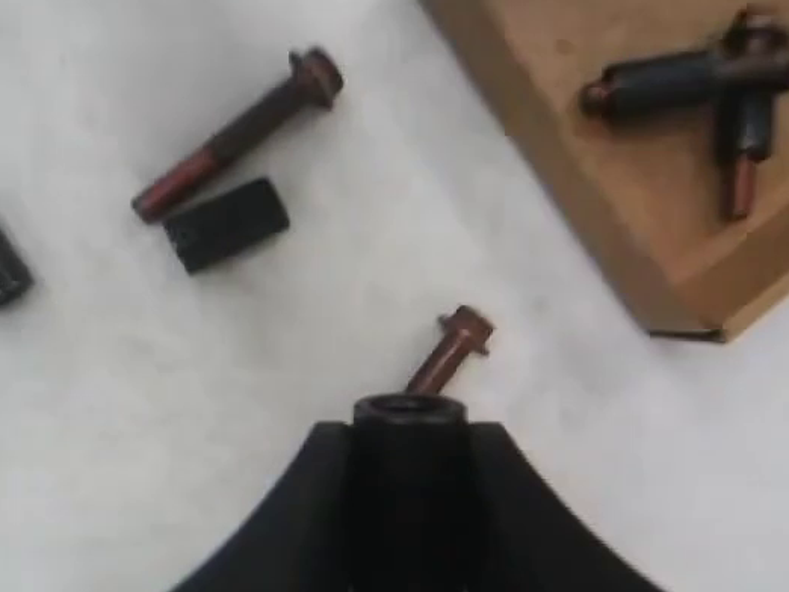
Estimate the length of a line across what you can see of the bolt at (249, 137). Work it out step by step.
Real span ≈ 6.4 cm
Edges: (179, 203), (331, 61)
Apparent span = √((331 − 179)² + (203 − 61)²) = 208 px
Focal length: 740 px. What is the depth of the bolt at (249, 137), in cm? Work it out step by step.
Distance = focal length × real span ÷ apparent span = 740 × 6.4 ÷ 208 = 22.8 cm
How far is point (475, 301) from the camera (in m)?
0.251
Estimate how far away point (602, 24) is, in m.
0.267
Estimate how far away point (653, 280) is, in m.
0.238
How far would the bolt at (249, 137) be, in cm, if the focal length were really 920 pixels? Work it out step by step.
Distance = focal length × real span ÷ apparent span = 920 × 6.4 ÷ 208 = 28.3 cm
